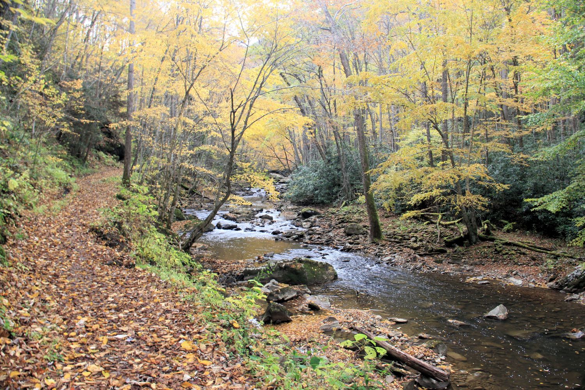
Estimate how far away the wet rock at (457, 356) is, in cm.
529.3
